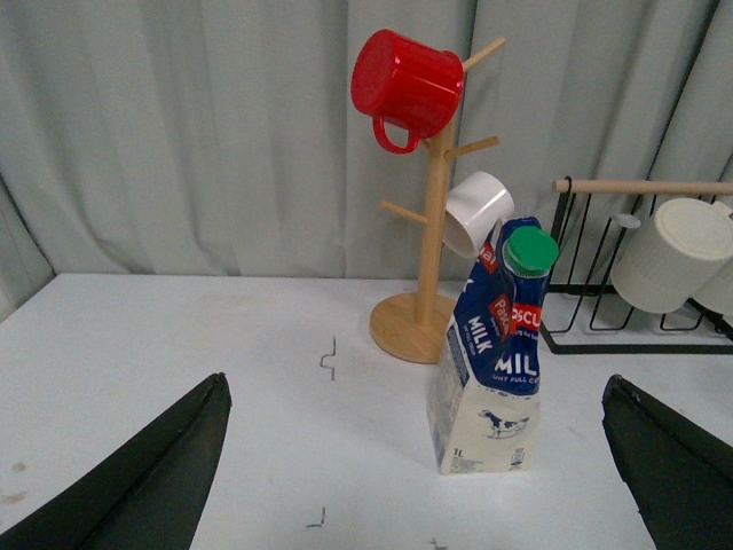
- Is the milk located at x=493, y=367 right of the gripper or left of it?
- Easy: right.
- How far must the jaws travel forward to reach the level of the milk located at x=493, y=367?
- Something like 0.162 m.
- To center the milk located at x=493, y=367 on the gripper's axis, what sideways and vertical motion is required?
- It's 0.077 m right and 0.136 m down in the gripper's frame.
